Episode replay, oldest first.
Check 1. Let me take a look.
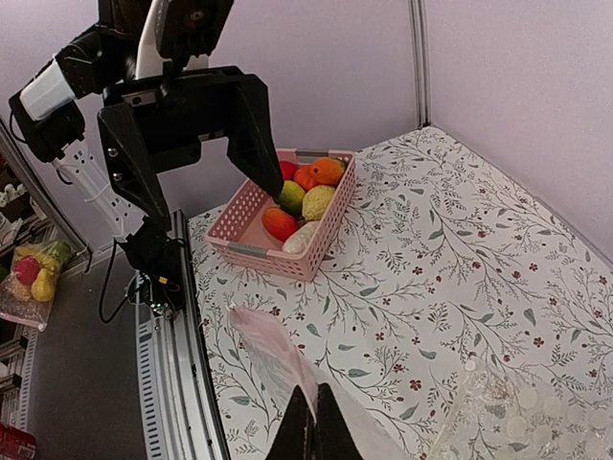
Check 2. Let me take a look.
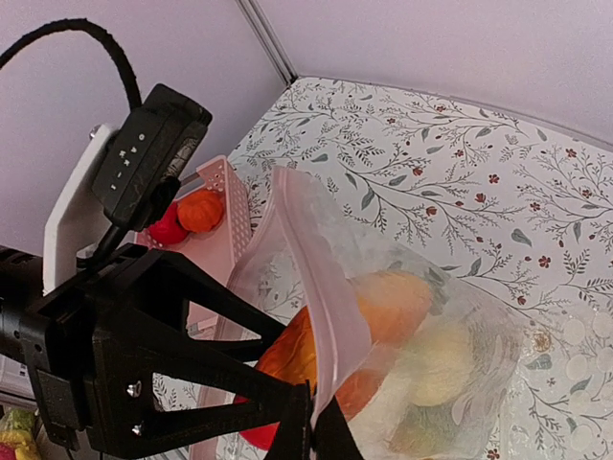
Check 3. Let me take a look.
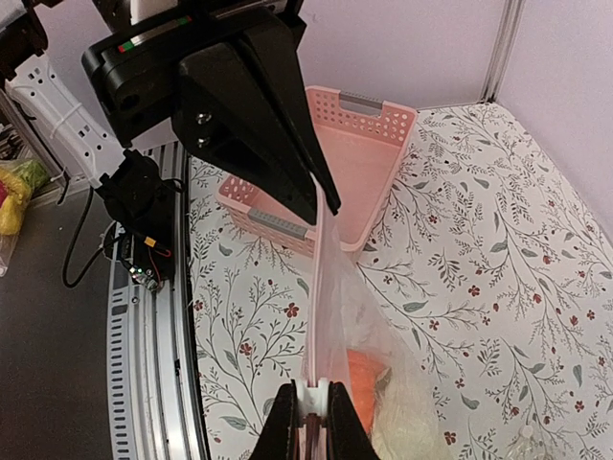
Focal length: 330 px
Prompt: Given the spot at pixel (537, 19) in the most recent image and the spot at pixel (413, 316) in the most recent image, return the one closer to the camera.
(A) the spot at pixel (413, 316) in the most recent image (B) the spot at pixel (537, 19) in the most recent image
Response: A

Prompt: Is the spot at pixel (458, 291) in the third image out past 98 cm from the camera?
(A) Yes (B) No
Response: B

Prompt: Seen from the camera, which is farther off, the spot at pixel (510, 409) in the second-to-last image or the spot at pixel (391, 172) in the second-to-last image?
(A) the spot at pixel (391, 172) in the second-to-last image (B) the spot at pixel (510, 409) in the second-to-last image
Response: A

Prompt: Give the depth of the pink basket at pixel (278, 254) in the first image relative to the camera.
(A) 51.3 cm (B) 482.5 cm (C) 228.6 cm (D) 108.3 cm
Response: A

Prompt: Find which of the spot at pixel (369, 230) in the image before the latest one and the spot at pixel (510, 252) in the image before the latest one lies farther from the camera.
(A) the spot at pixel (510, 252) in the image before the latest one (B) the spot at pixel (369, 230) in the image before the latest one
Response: B

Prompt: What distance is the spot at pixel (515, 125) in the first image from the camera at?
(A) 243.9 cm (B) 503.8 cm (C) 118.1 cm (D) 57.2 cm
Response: D

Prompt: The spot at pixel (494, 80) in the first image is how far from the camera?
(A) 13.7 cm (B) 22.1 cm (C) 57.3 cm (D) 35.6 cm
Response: C

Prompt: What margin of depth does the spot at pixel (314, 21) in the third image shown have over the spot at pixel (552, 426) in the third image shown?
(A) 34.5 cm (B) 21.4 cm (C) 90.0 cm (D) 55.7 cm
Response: B

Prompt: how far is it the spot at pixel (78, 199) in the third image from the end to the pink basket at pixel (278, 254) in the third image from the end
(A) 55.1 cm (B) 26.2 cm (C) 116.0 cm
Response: A

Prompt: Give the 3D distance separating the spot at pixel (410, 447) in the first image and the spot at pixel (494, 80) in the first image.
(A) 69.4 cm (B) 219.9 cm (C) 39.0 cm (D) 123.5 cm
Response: A

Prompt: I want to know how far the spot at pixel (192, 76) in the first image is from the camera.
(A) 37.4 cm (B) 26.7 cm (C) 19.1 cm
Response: C

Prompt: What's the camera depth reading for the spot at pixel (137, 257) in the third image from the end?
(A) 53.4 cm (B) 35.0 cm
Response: A

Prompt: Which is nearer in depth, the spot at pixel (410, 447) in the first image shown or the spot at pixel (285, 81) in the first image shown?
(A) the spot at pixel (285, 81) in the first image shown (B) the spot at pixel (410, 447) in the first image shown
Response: B

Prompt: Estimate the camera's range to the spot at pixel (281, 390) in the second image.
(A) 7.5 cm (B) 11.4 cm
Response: B

